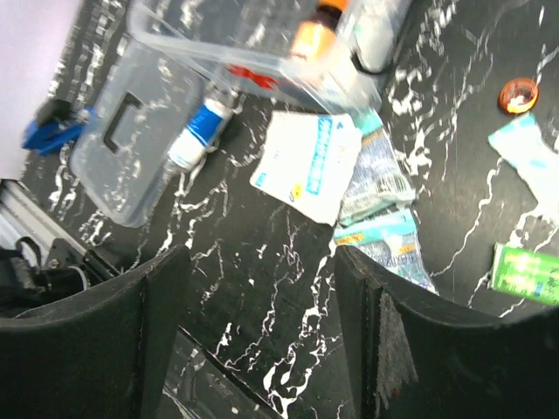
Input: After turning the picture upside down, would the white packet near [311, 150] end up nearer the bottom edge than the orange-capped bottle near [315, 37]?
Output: No.
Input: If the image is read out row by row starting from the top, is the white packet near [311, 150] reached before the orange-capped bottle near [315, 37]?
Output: No.
